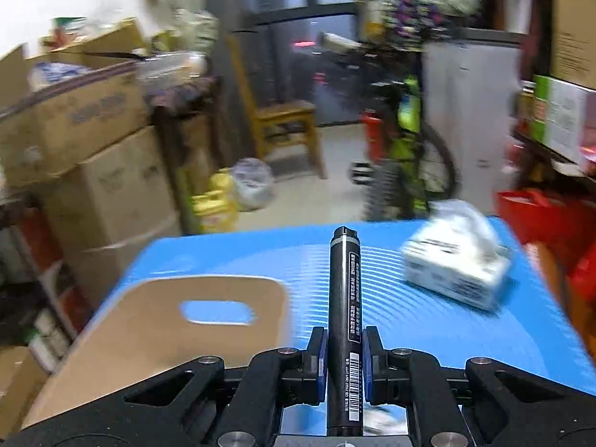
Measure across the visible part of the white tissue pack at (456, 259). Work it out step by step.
Actual span: about 11.9 cm
Edges: (443, 296), (476, 208)
Span in the image = sqrt((476 - 443)^2 + (296 - 208)^2) = 94 px
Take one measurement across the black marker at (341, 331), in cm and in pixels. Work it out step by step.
Actual span: about 1.2 cm
Edges: (328, 331), (362, 331)
Span in the image = 362 - 328 = 34 px
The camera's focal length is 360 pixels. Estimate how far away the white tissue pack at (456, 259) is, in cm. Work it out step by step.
Distance = focal length * actual span / span in the image = 360 * 11.9 / 94 = 45.6 cm
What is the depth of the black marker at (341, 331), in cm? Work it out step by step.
Distance = focal length * actual span / span in the image = 360 * 1.2 / 34 = 12.7 cm
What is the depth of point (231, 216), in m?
1.63
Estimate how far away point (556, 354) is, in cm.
35.0
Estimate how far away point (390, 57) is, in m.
1.21
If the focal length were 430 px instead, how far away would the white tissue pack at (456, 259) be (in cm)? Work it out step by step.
Distance = focal length * actual span / span in the image = 430 * 11.9 / 94 = 54.4 cm
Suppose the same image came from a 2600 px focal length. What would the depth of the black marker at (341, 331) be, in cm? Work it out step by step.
Distance = focal length * actual span / span in the image = 2600 * 1.2 / 34 = 91.8 cm
